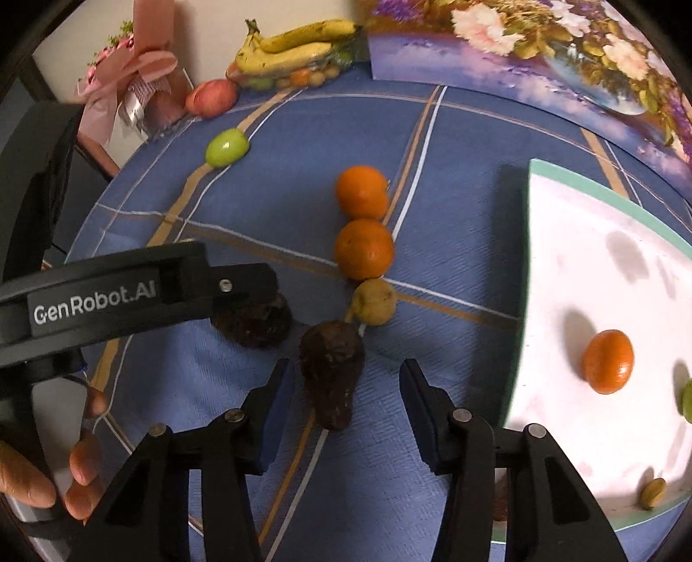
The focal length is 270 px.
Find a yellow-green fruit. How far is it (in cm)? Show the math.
Location: (374, 301)
Edges: (366, 325), (381, 279)
Apparent span = sqrt((381 - 366)^2 + (325 - 279)^2) = 48 px
Real span ≈ 2.6 cm
Depth = focal length * real span / apparent span = 270 * 2.6 / 48 = 14.6 cm
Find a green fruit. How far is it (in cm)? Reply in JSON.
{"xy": [227, 147], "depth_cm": 22.6}
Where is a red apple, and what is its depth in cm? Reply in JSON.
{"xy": [213, 98], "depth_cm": 29.7}
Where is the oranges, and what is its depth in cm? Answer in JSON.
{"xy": [362, 193], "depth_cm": 15.2}
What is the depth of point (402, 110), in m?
0.23
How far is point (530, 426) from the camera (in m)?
0.07
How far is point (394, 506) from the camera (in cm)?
10.8
